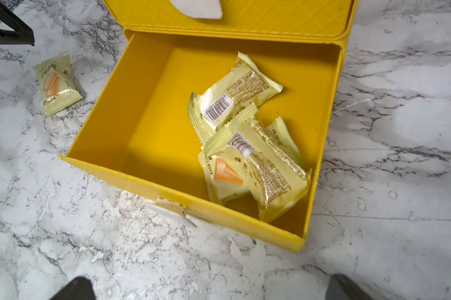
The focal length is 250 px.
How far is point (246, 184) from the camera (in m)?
0.194
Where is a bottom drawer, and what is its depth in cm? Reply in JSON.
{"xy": [136, 145], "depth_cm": 26.1}
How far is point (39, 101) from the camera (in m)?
0.359
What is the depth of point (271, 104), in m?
0.235
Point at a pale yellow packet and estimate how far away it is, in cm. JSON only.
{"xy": [60, 93], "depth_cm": 32.0}
